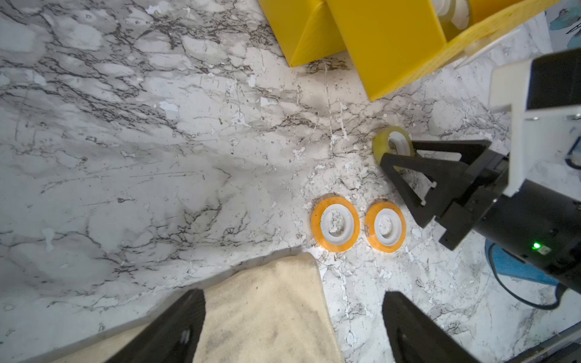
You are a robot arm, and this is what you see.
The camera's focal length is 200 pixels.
Advance the TCP 7 cm along its approach direction: would it remain short of the beige cloth located at <267, 302>?
A: No
B: Yes
A: No
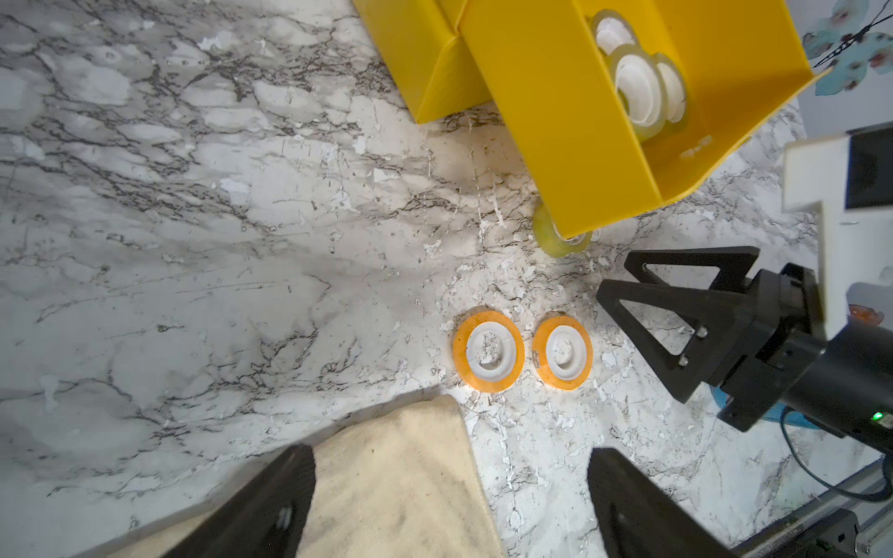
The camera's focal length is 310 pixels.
Advance the TCP 3.8 cm along its approach direction: would it remain short of the cream cloth located at <386, 482>?
A: No
B: Yes
B: Yes
